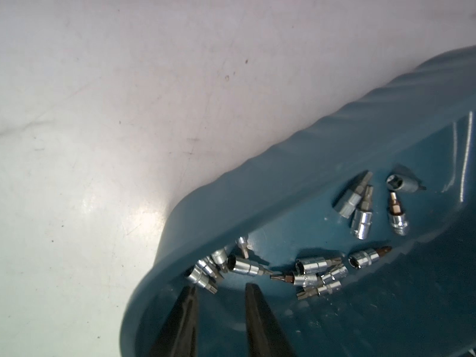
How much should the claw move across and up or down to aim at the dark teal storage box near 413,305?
Right by 151 millimetres, down by 59 millimetres.
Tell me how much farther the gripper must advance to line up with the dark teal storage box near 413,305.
30 millimetres.
